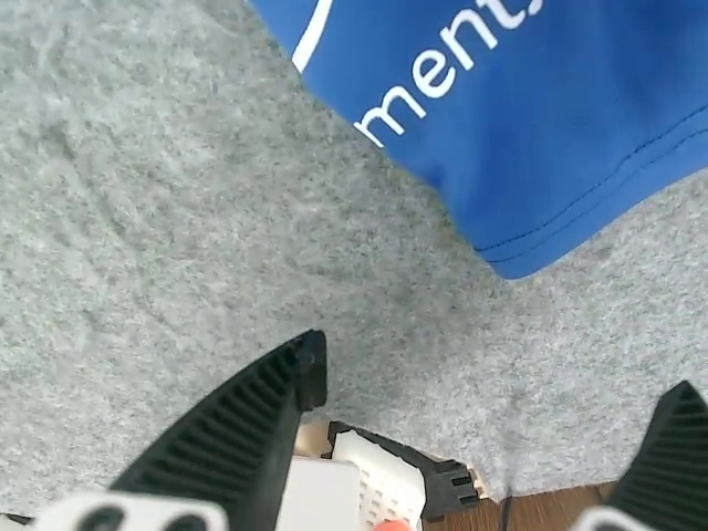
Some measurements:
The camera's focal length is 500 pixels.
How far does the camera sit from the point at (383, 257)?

205 mm

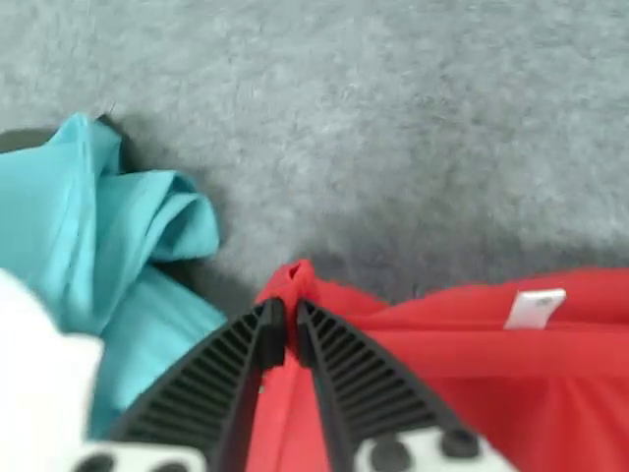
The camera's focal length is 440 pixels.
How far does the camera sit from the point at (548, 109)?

255 mm

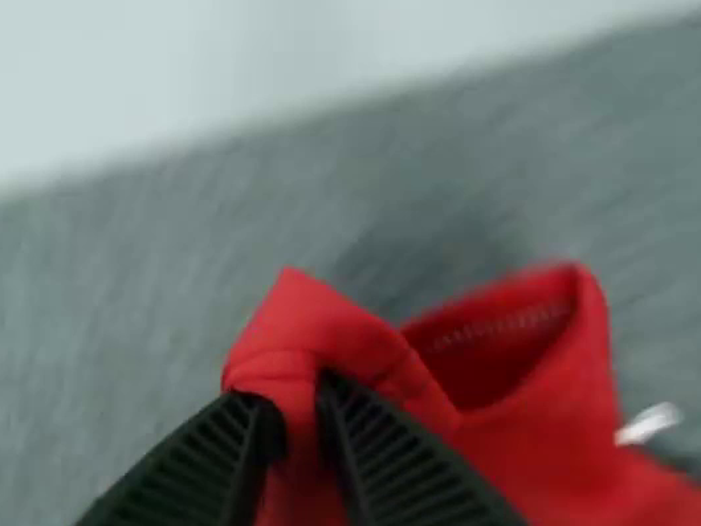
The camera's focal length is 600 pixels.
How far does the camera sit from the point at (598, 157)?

280 mm

